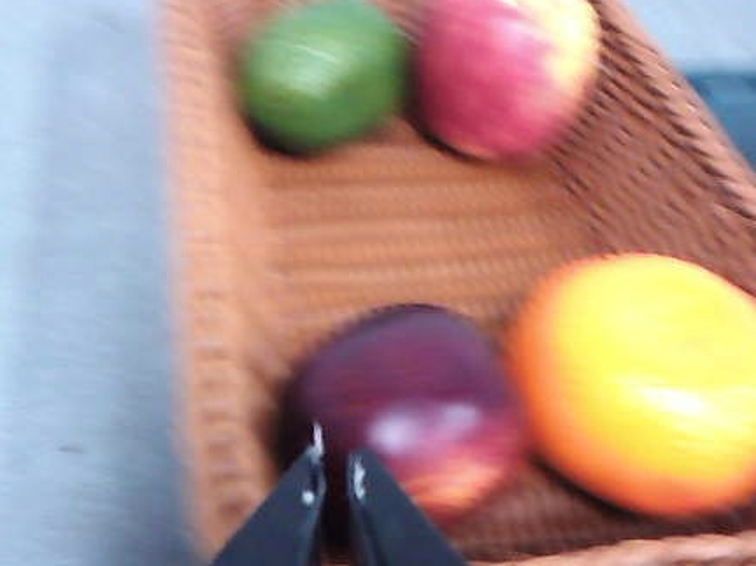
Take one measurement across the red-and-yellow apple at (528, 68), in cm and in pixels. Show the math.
Actual size ≈ 7.1 cm
Edge pixels: (418, 50), (591, 79)
Size in pixels = √((591 − 418)² + (79 − 50)²) = 175 px
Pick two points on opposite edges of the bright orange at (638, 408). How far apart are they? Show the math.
Actual size ≈ 7.2 cm
Edge pixels: (585, 488), (723, 281)
Size in pixels = √((723 − 585)² + (488 − 281)²) = 249 px
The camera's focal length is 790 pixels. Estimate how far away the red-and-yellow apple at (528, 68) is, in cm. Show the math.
Distance from the camera = focal length × actual size ÷ size in pixels = 790 × 7.1 ÷ 175 = 32.1 cm
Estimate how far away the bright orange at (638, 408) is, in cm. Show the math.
Distance from the camera = focal length × actual size ÷ size in pixels = 790 × 7.2 ÷ 249 = 22.8 cm
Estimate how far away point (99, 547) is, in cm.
23.5
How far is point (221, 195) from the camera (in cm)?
25.6
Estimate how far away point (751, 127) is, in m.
0.409
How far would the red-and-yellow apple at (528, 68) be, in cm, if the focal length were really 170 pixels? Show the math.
Distance from the camera = focal length × actual size ÷ size in pixels = 170 × 7.1 ÷ 175 = 6.9 cm
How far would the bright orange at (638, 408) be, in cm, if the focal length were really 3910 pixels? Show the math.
Distance from the camera = focal length × actual size ÷ size in pixels = 3910 × 7.2 ÷ 249 = 113.1 cm
